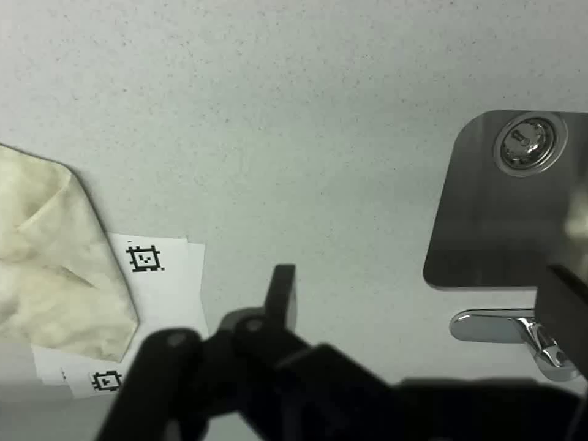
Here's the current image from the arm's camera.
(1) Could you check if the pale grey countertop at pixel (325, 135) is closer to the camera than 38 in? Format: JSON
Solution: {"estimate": true}
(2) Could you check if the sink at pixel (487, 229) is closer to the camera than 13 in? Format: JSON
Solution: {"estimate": false}
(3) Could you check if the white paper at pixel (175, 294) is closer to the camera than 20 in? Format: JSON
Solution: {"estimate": false}
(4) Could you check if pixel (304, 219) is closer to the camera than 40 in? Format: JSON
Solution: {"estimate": true}
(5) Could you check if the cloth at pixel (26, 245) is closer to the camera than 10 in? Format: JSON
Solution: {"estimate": false}
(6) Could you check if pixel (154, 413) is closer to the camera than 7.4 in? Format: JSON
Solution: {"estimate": true}
